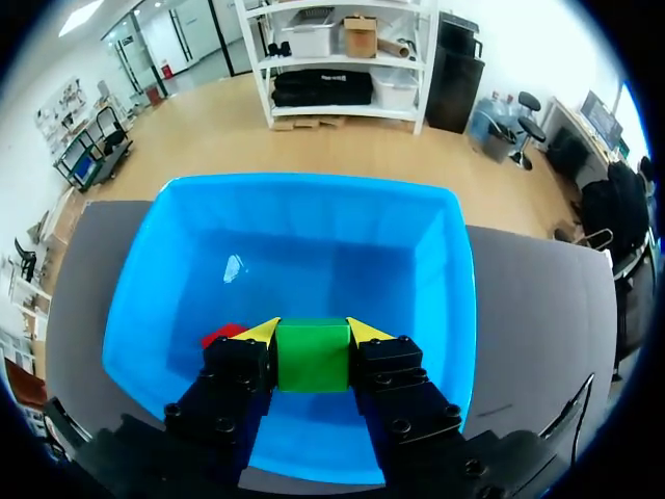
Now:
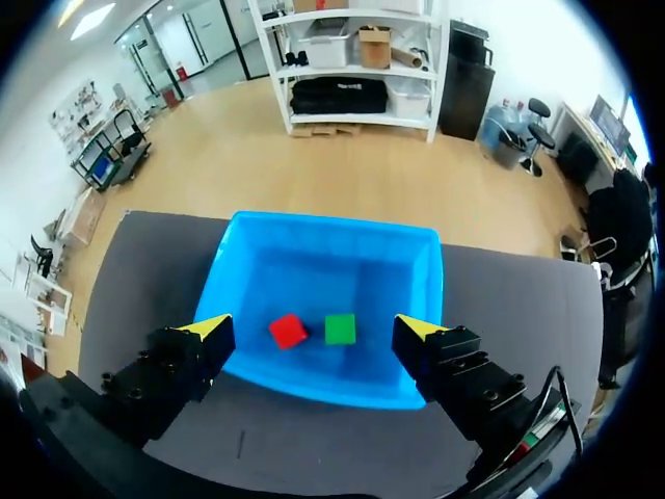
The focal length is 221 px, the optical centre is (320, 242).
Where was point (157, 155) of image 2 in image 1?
[138, 153]
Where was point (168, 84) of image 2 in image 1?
[153, 82]
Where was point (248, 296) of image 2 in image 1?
[190, 295]
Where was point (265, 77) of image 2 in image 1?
[249, 73]
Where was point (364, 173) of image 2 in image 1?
[348, 165]
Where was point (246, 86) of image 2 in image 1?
[230, 82]
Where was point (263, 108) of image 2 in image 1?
[245, 103]
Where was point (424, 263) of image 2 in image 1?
[436, 241]
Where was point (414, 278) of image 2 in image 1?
[418, 266]
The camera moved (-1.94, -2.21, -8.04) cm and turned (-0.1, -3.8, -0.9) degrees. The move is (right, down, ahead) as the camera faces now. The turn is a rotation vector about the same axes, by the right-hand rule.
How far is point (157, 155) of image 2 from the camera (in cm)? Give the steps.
Match in image 1: (138, 153)
Lens distortion: too large to triangulate
Estimated depth ~ 191.1 cm
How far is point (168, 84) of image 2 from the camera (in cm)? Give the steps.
Match in image 1: (153, 82)
Lens distortion: too large to triangulate
Estimated depth ~ 235.4 cm
